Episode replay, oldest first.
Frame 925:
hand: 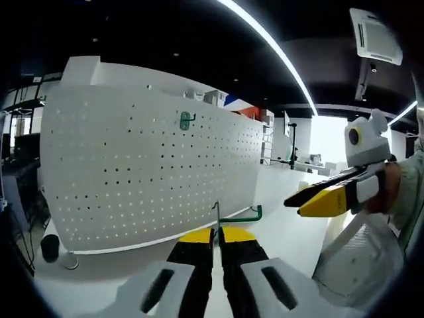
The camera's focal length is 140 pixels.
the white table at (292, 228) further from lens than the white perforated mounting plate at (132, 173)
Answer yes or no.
yes
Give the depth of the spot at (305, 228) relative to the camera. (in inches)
15.6 in
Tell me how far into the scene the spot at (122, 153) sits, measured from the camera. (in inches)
9.2 in
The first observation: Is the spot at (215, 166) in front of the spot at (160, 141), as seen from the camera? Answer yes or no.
no
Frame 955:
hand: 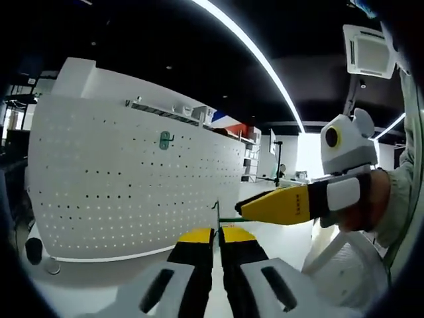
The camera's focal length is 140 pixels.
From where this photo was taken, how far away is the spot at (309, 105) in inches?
117.8 in
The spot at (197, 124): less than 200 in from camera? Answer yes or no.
yes
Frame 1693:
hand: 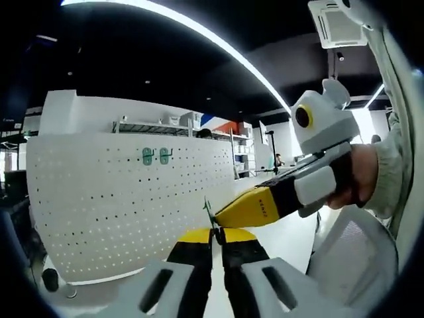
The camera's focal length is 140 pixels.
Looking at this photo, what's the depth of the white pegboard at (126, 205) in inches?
10.7 in
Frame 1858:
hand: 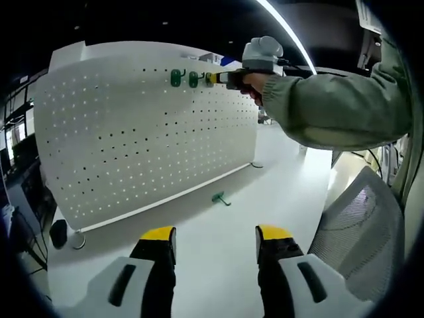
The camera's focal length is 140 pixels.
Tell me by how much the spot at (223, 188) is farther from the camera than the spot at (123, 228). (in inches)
7.2 in
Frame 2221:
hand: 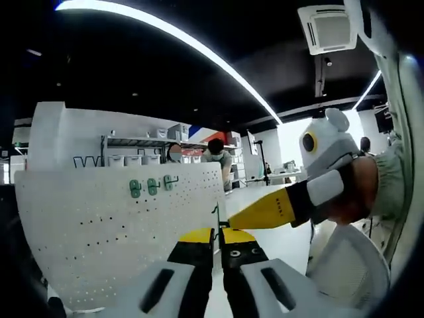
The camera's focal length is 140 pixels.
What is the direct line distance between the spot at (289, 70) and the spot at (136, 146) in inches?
144.7 in
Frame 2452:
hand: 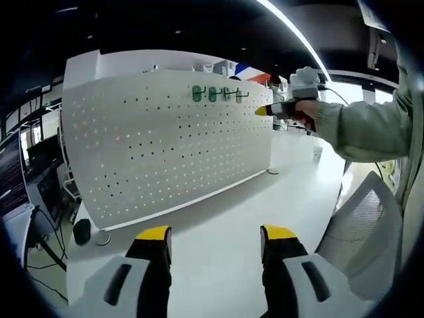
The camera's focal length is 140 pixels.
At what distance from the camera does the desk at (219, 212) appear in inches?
14.9 in
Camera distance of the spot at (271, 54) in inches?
108.3 in
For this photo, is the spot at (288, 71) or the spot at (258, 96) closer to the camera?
the spot at (258, 96)
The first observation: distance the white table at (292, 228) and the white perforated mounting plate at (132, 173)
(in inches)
20.4 in
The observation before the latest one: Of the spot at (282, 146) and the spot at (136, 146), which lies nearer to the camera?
the spot at (136, 146)
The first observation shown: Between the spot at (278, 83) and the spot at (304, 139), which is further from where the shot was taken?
the spot at (304, 139)
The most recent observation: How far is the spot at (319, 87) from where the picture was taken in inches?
8.8 in
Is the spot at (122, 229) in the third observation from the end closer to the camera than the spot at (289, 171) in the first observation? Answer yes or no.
yes
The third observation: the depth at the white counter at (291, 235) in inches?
16.0 in
